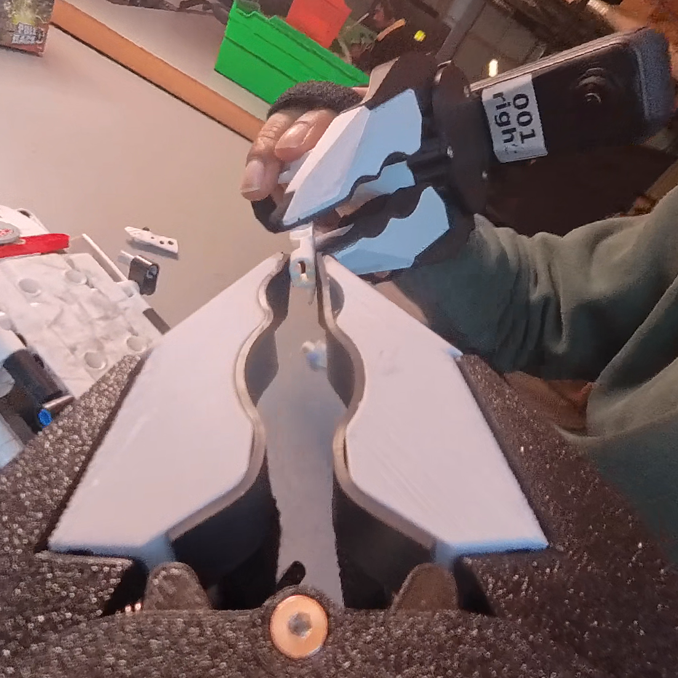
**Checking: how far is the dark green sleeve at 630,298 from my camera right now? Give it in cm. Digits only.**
40.8

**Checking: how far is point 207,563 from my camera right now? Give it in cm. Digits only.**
6.9

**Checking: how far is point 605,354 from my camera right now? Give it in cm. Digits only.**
43.9

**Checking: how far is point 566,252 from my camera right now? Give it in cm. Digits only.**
45.1

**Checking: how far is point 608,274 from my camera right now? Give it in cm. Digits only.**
42.4

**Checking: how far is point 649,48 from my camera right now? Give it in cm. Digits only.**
19.6

